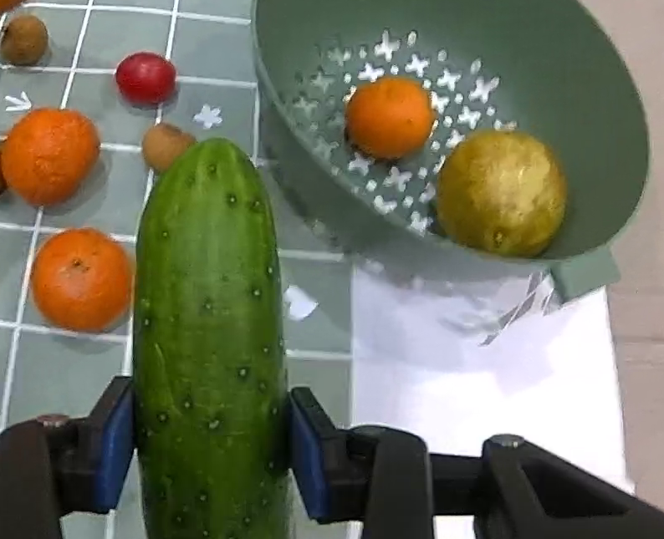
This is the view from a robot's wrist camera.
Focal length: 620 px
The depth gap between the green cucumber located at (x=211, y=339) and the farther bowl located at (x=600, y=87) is 177 mm.
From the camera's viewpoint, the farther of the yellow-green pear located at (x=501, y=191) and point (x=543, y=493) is the yellow-green pear located at (x=501, y=191).
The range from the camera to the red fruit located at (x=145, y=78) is 285 mm.
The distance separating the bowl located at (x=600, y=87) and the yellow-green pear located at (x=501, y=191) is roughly 98 mm.
